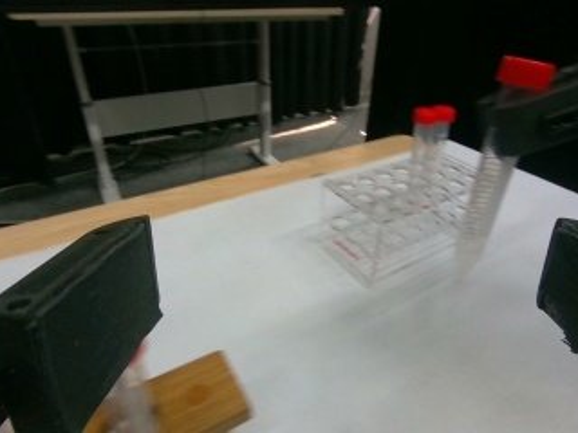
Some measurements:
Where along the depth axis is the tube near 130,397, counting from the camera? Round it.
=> 0.15 metres
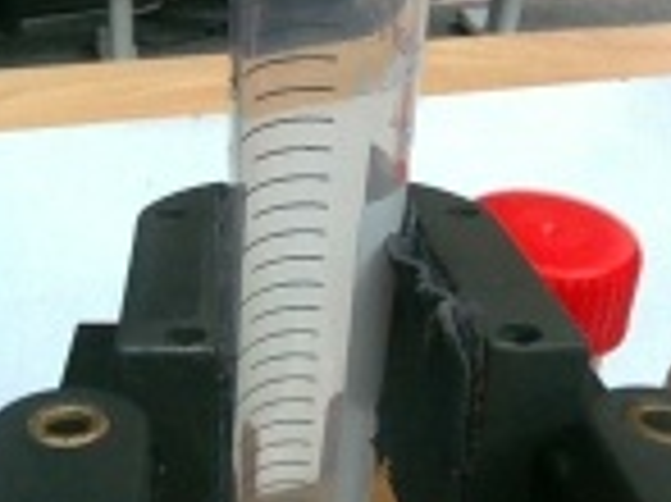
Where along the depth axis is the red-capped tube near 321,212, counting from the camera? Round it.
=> 0.08 metres
